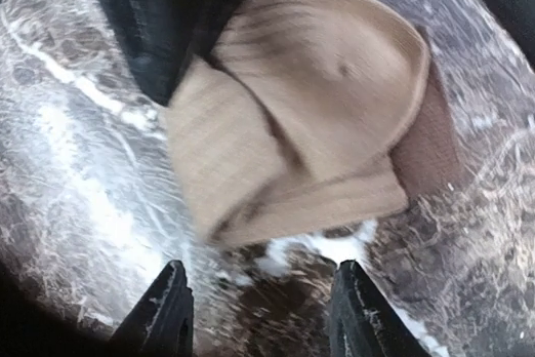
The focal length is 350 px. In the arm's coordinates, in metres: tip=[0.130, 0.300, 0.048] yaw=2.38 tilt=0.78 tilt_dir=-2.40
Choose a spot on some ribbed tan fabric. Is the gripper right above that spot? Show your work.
Ribbed tan fabric: at (313, 122)
Going straight down, the gripper lands at: (255, 261)
Error right in the picture ≈ 0.018 m
Error up in the picture ≈ 0.046 m
Picture right, in the arm's axes = (cos(yaw), sin(yaw)) = (cos(2.38), sin(2.38)) = (-0.724, 0.690)
Picture up, in the arm's axes = (-sin(yaw), cos(yaw)) = (-0.690, -0.724)
Move = error right × picture right + error up × picture up = 0.018 × (-0.724, 0.690) + 0.046 × (-0.690, -0.724) = (-0.045, -0.021) m
Target = tip + move = (0.130, 0.300) + (-0.045, -0.021) = (0.085, 0.279) m
Distance to move = √((-0.045)² + (-0.021)²) = 0.050 m
Lined up (within 0.02 m)? 0.050 ≥ 0.02, so no
